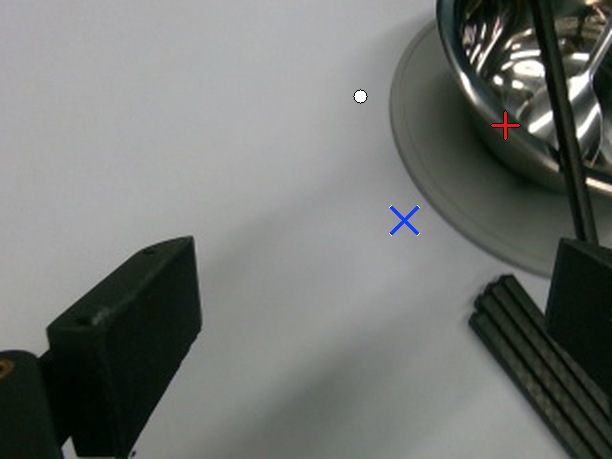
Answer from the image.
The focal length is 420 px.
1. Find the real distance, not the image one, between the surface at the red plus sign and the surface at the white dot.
In the real scene, the surface at the red plus sign and the surface at the white dot are separated by 8.1 cm, point to point.
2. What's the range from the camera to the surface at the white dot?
Seen from the camera, the surface at the white dot lies at a depth of 19.2 cm.
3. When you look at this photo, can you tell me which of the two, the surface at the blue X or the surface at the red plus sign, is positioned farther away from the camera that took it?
Of the surface at the blue X and the surface at the red plus sign, the more remote from the camera is the surface at the blue X.
